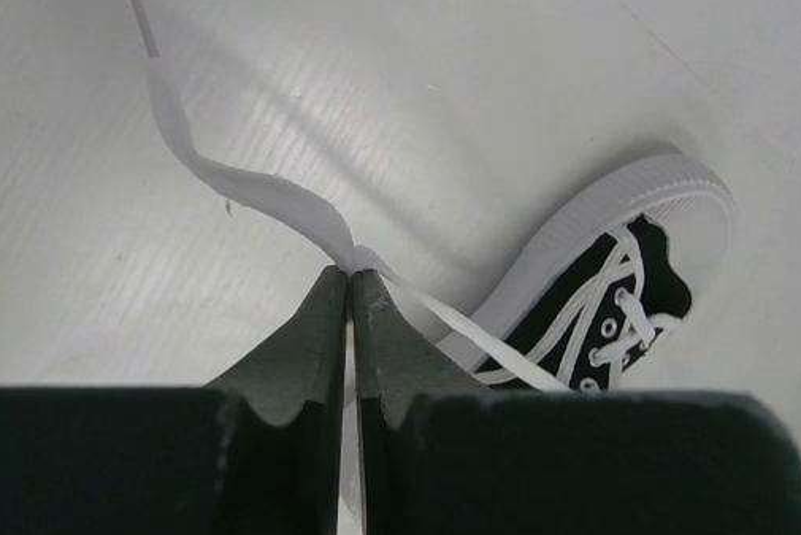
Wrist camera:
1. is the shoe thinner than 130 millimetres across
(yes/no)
Yes
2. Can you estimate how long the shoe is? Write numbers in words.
One hundred twenty millimetres
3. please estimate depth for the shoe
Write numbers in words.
Two hundred eighty-three millimetres
